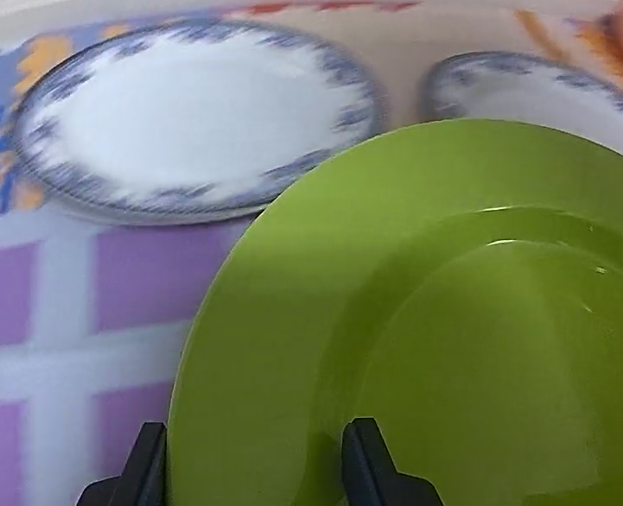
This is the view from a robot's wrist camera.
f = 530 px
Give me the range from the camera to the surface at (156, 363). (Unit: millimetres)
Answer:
~187 millimetres.
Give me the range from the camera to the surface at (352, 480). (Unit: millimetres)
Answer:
~100 millimetres.
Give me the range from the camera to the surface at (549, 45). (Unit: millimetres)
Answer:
~427 millimetres.
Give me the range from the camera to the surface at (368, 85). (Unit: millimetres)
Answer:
~315 millimetres.
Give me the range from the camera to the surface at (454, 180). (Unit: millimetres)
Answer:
~169 millimetres.
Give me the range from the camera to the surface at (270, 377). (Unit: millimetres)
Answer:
~121 millimetres.
